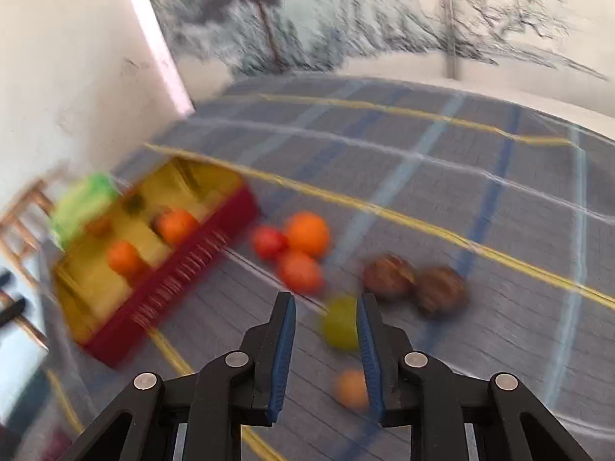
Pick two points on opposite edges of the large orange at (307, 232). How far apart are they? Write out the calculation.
Actual span: about 4.1 cm
Edges: (284, 224), (329, 241)
Span in the image = sqrt((329 - 284)^2 + (241 - 224)^2) = 48 px
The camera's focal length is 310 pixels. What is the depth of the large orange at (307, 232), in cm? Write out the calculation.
Distance from the camera = focal length * actual span / span in the image = 310 * 4.1 / 48 = 26.5 cm
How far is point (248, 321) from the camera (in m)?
0.232
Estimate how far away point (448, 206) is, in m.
0.279
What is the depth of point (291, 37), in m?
0.729
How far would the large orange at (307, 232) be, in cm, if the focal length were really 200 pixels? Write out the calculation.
Distance from the camera = focal length * actual span / span in the image = 200 * 4.1 / 48 = 17.1 cm
